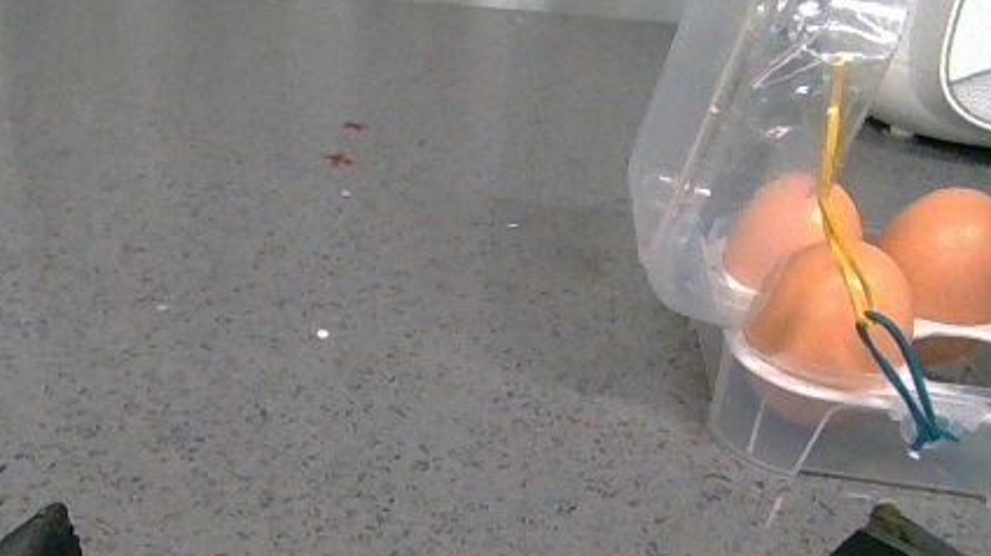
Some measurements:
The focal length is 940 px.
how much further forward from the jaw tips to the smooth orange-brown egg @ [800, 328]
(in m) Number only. 0.145
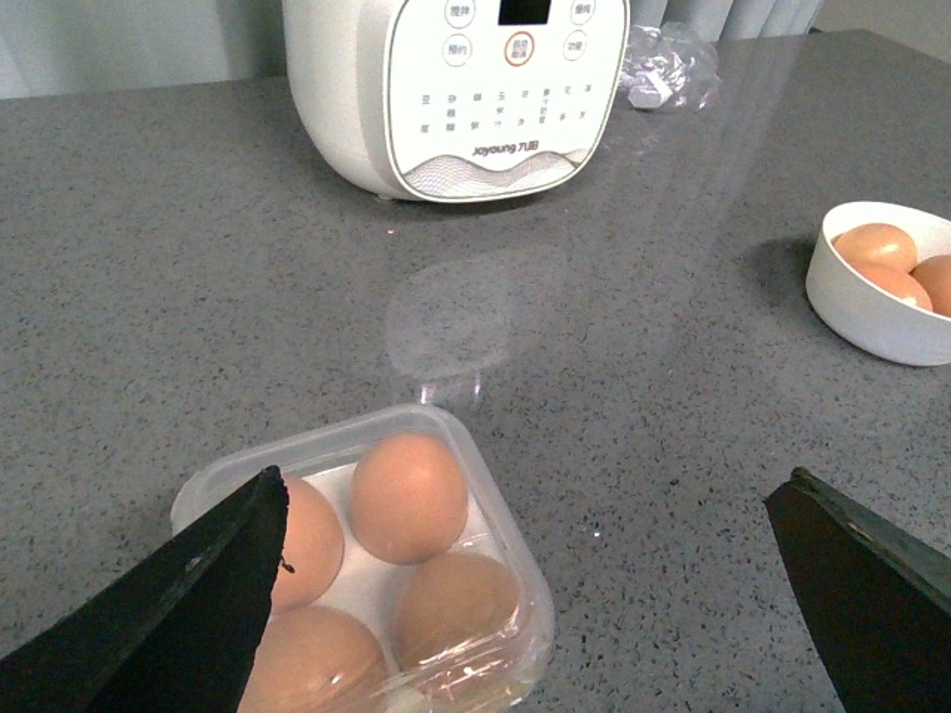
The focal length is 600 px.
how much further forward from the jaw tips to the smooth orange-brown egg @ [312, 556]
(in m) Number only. 0.046
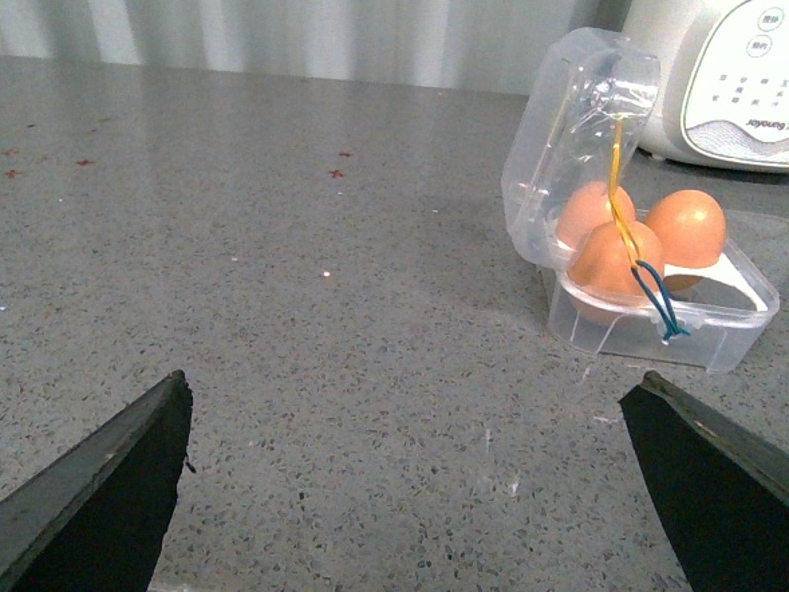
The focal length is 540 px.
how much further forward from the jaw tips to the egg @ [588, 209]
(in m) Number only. 0.175
